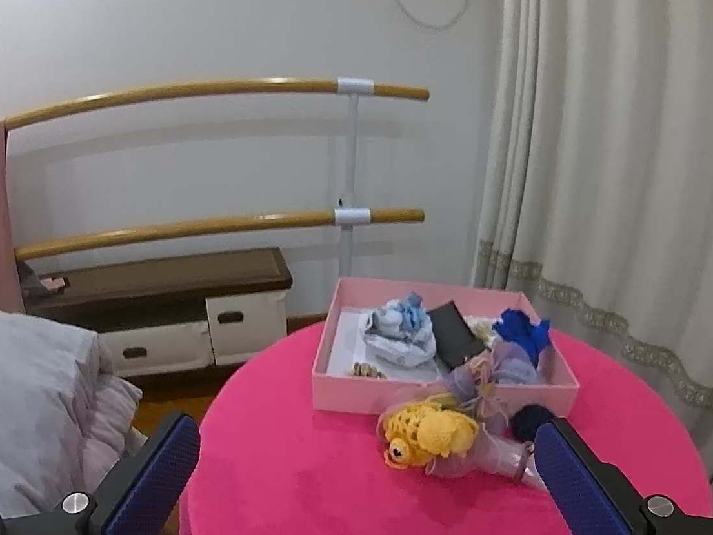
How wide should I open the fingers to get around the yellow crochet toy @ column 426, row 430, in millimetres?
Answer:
Best guess: 54 millimetres.
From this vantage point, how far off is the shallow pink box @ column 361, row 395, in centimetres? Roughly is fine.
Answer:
About 43 centimetres.
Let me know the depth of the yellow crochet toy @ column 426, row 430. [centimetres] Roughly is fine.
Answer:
I'd say 35 centimetres.
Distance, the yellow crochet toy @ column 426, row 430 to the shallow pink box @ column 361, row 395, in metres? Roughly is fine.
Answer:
That's roughly 0.10 metres.
